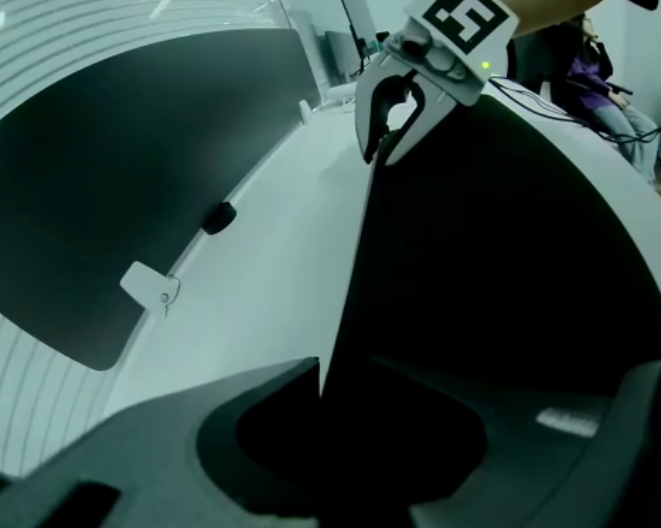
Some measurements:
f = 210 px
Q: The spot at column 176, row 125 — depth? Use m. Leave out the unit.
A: 0.201
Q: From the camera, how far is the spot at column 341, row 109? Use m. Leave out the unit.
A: 0.483
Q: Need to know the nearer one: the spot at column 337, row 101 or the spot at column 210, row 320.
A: spot at column 210, row 320
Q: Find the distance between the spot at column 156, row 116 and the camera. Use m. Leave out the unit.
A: 0.175
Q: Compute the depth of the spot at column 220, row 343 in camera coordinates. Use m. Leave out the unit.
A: 0.157
